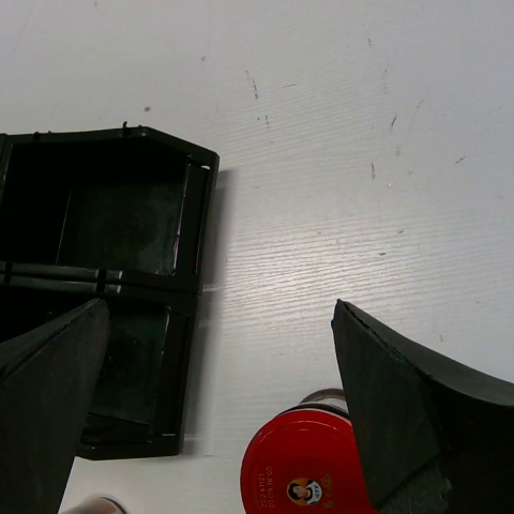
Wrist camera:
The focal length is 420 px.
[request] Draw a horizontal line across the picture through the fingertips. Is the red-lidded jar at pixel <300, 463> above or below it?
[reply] below
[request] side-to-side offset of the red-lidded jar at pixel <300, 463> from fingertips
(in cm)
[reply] right by 3.4
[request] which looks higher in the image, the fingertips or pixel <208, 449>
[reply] the fingertips
